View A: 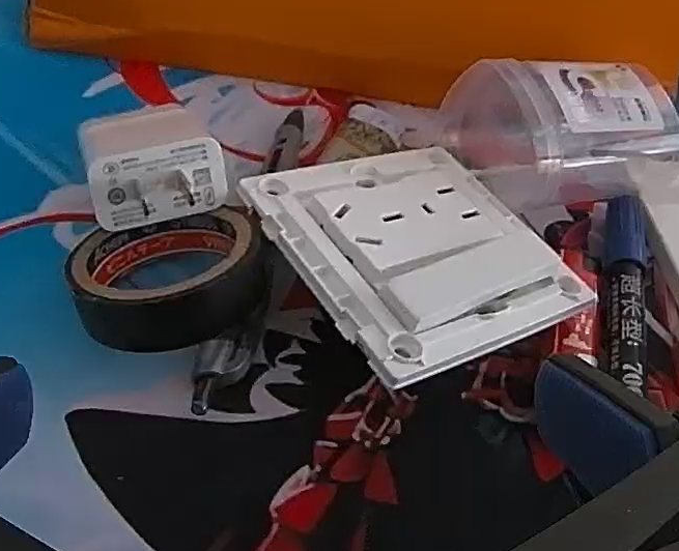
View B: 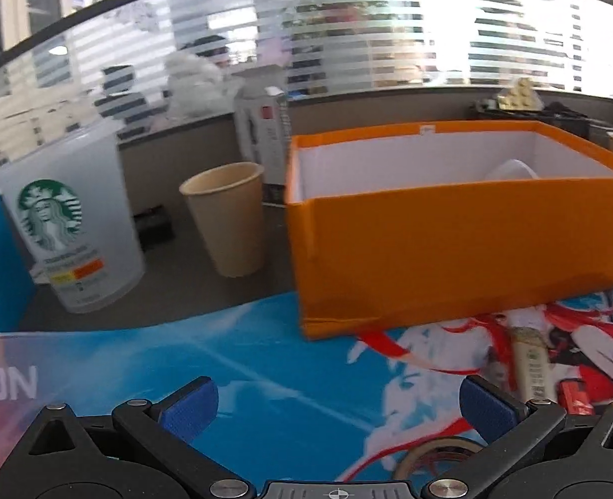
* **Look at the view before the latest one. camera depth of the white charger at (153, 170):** 21 cm.
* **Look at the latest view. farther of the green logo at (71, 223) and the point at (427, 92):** The point at (427, 92).
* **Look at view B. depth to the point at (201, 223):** 33 cm.
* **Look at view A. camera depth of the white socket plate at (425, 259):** 21 cm.
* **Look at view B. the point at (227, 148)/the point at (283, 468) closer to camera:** The point at (283, 468).
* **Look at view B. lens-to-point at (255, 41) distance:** 44 cm.
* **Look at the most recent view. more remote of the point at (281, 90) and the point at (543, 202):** The point at (281, 90).
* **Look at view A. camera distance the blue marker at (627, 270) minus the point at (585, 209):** -4 cm.
